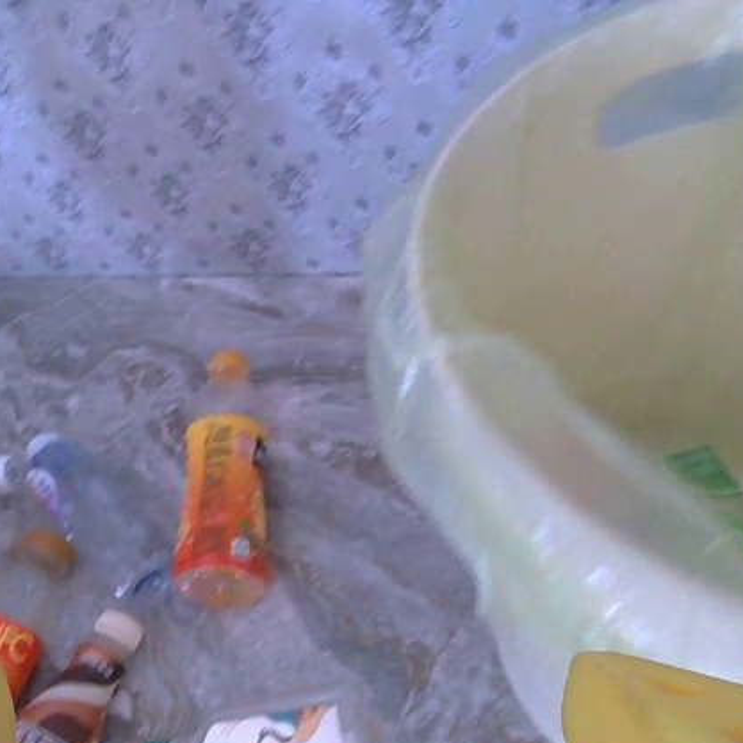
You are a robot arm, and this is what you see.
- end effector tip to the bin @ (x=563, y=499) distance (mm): 86
